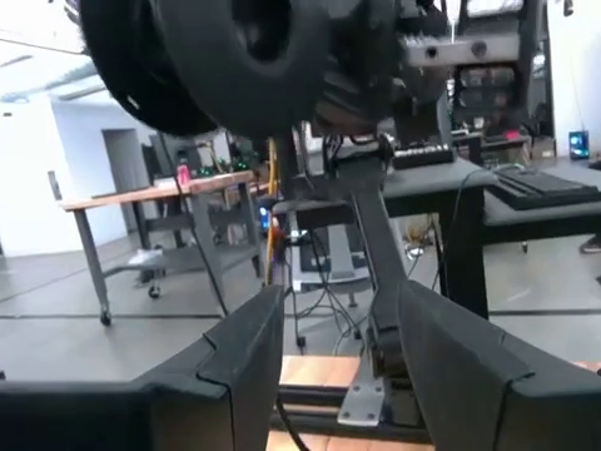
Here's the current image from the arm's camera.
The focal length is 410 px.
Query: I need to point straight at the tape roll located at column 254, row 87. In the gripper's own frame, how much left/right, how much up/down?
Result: 24 millimeters left, 54 millimeters up
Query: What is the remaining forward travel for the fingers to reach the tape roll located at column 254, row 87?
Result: About 13 millimeters
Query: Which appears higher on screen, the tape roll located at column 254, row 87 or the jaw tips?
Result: The tape roll located at column 254, row 87
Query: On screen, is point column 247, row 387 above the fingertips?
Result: No
